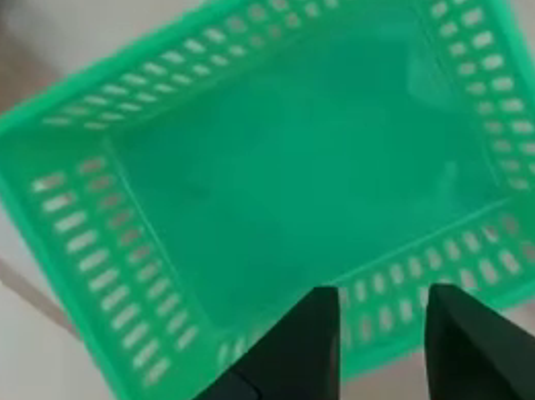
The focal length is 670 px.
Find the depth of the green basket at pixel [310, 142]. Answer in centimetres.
24.6 centimetres
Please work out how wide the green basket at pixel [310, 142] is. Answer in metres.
0.149 metres
